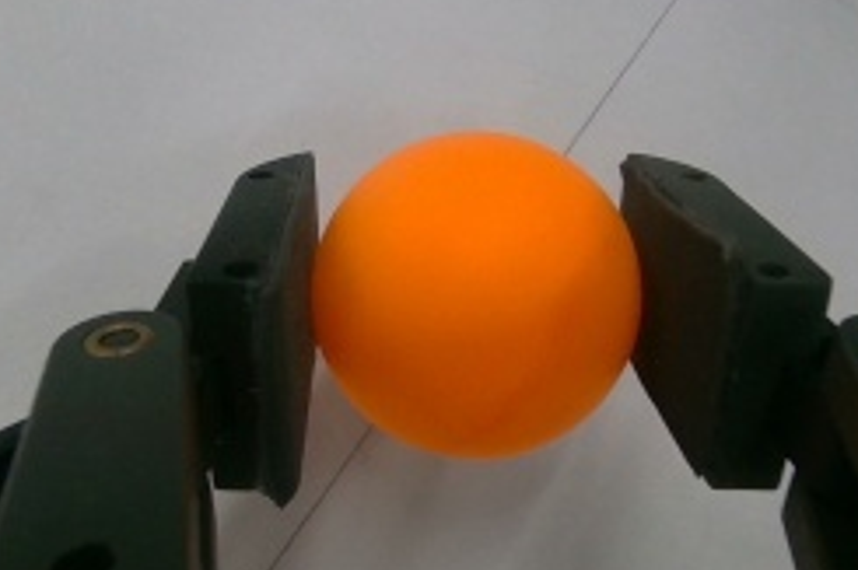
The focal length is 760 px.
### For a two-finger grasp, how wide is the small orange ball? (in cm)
3.8 centimeters

